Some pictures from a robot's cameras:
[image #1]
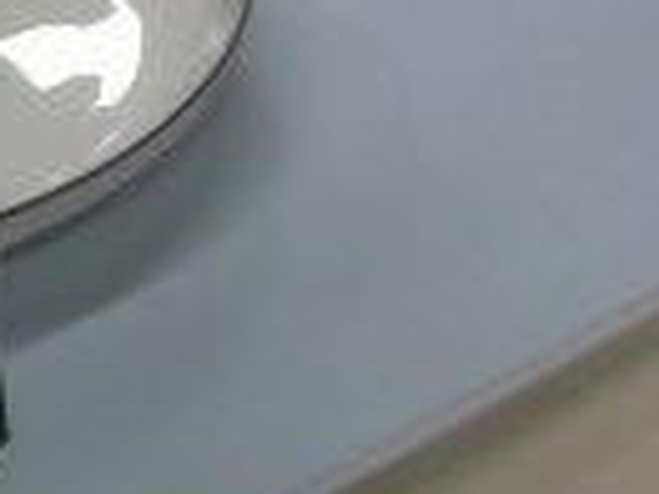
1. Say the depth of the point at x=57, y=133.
276 millimeters
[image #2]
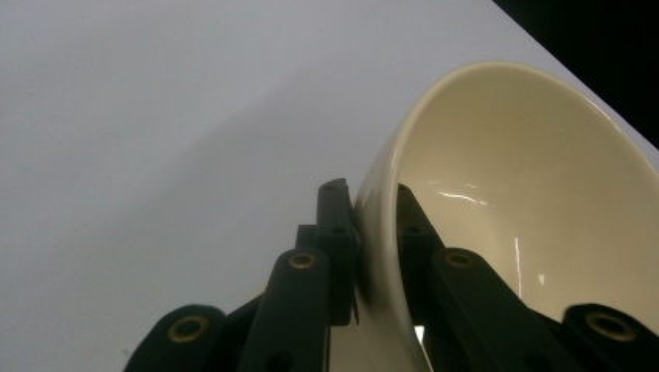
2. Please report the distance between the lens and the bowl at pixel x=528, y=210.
135 millimeters
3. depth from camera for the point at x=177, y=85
154 millimeters
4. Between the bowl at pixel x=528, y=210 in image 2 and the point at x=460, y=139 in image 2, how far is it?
41 millimeters
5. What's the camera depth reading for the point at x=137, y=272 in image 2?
119 millimeters
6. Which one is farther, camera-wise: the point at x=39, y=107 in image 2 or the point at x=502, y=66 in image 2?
the point at x=39, y=107 in image 2
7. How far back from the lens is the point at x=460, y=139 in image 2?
129 millimeters
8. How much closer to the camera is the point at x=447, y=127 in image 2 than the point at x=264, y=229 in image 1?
137 millimeters
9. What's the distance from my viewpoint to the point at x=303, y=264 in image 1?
252 millimeters
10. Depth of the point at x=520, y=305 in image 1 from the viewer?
242 millimeters
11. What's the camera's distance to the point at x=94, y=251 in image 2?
117 millimeters
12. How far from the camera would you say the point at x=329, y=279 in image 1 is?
248 millimeters
